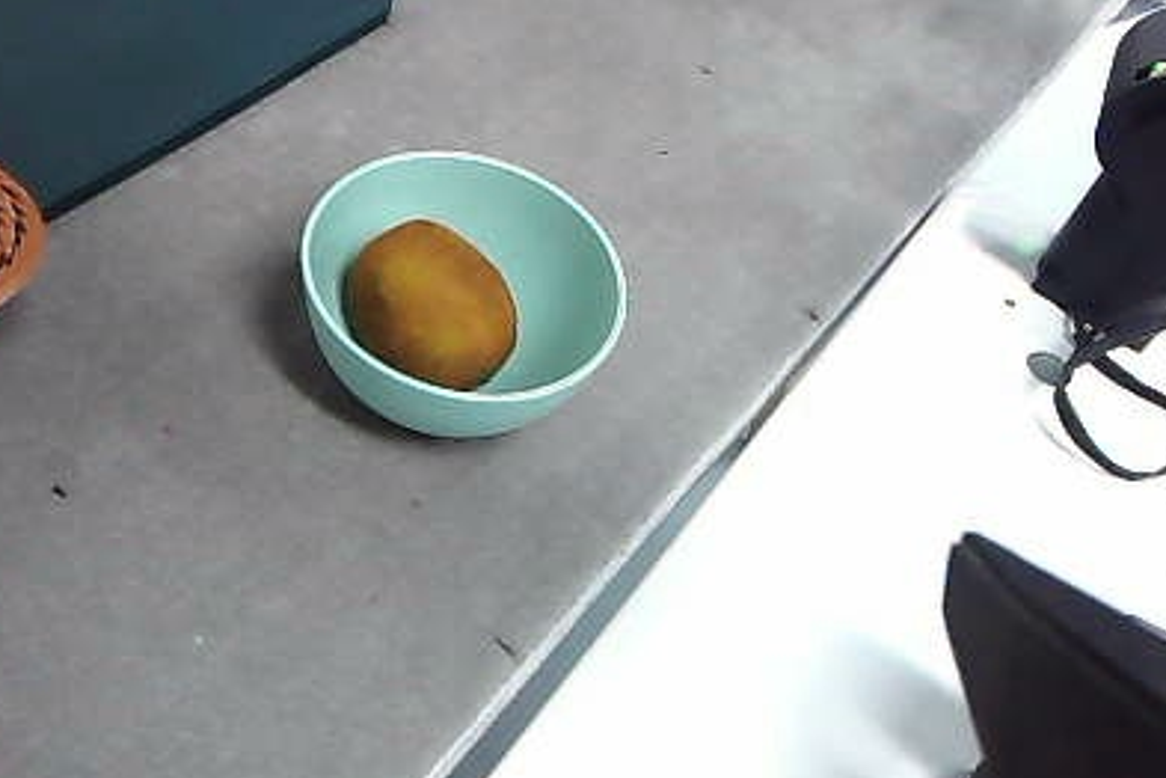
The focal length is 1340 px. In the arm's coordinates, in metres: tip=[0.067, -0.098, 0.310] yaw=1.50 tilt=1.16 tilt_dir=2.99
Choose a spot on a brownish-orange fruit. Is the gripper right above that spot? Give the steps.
Brownish-orange fruit: at (434, 310)
Going straight down, the gripper lands: below the picture
Offset right in the picture ≈ 0.034 m
Offset up in the picture ≈ 0.264 m
Picture right, in the arm's axes = (cos(yaw), sin(yaw)) = (cos(1.50), sin(1.50)) = (0.071, 0.997)
Picture up, in the arm's axes = (-sin(yaw), cos(yaw)) = (-0.997, 0.071)
Move = offset right * picture right + offset up * picture up = 0.034 * (0.071, 0.997) + 0.264 * (-0.997, 0.071) = (-0.261, 0.053) m
Goal = tip + move = (0.067, -0.098) + (-0.261, 0.053) = (-0.194, -0.045) m
Distance to move = sqrt((-0.261)^2 + 0.053^2) = 0.266 m
Lined up (within 0.02 m)? 0.266 >= 0.02, so no
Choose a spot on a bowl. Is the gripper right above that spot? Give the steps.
Bowl: at (559, 265)
Going straight down, the gripper lands: below the picture
Offset right in the picture ≈ 0.086 m
Offset up in the picture ≈ 0.305 m
Picture right, in the arm's axes = (cos(yaw), sin(yaw)) = (cos(1.50), sin(1.50)) = (0.071, 0.997)
Picture up, in the arm's axes = (-sin(yaw), cos(yaw)) = (-0.997, 0.071)
Move = offset right * picture right + offset up * picture up = 0.086 * (0.071, 0.997) + 0.305 * (-0.997, 0.071) = (-0.298, 0.107) m
Goal = tip + move = (0.067, -0.098) + (-0.298, 0.107) = (-0.231, 0.009) m
Distance to move = sqrt((-0.298)^2 + 0.107^2) = 0.317 m
Lined up (within 0.02 m)? 0.317 >= 0.02, so no
